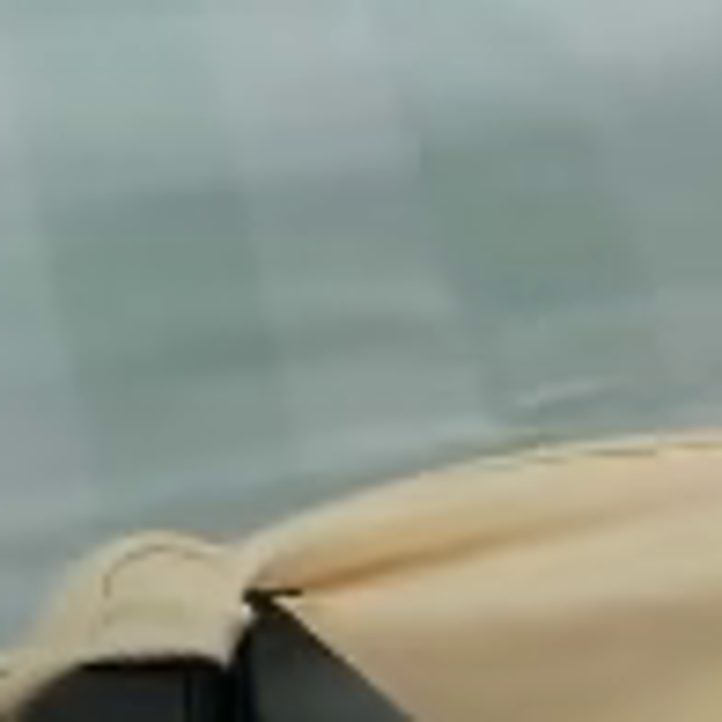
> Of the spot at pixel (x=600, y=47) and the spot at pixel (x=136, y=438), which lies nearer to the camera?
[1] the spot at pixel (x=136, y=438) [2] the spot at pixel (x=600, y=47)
[1] the spot at pixel (x=136, y=438)
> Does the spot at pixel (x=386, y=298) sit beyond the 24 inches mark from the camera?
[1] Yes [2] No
[2] No
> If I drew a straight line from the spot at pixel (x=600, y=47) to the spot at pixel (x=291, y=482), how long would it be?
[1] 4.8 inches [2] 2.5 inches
[1] 4.8 inches
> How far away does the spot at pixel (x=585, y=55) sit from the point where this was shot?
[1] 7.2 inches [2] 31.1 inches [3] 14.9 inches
[3] 14.9 inches
